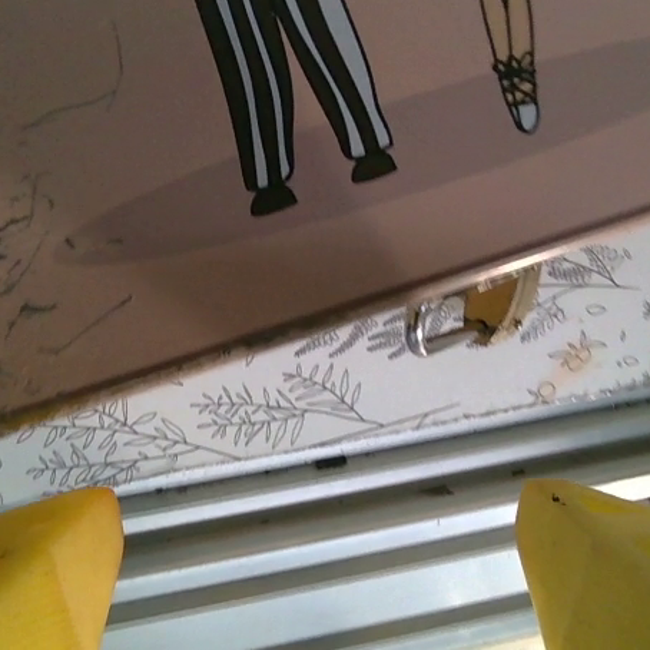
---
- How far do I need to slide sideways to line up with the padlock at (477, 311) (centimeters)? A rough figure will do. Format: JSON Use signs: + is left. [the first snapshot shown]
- {"left_cm": -5}
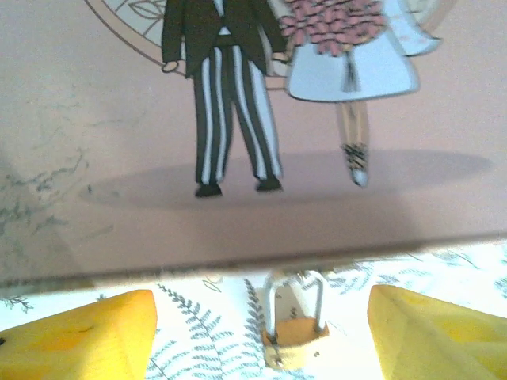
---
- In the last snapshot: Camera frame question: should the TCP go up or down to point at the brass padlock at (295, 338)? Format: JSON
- {"value": "down"}
